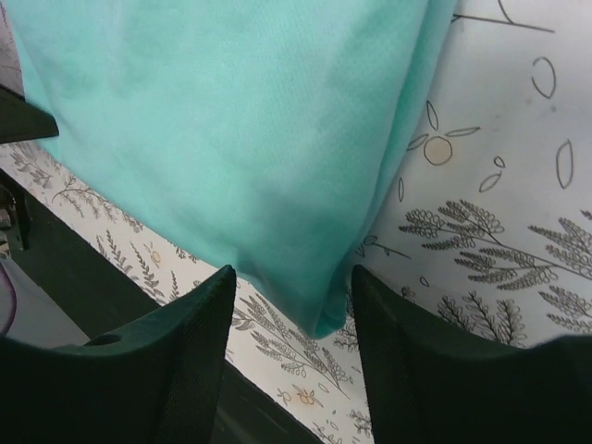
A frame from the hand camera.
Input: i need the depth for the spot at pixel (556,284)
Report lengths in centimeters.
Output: 11.1cm.
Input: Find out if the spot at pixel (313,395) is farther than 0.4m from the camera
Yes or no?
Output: No.
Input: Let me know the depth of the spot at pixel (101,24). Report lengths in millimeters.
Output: 172mm.
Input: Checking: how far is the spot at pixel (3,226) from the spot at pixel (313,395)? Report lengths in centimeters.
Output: 37.5cm.
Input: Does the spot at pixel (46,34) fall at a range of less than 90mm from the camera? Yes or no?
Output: No.
